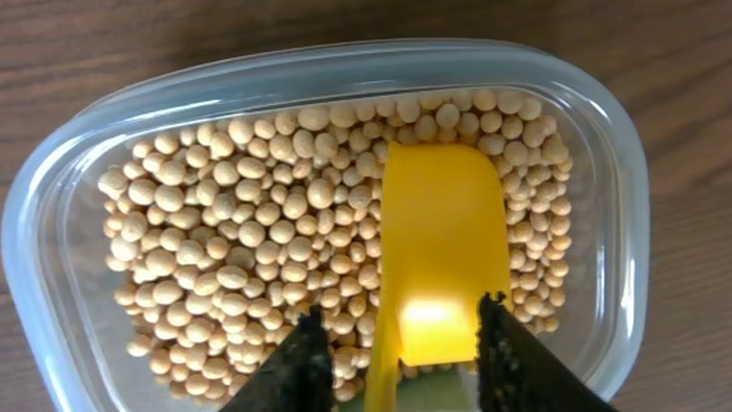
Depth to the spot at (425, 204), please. 0.117 m.
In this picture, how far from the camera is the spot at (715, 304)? 0.213 m.
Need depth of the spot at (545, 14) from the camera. 0.168 m.
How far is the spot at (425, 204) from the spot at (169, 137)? 0.069 m.
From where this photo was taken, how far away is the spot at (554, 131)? 0.125 m.
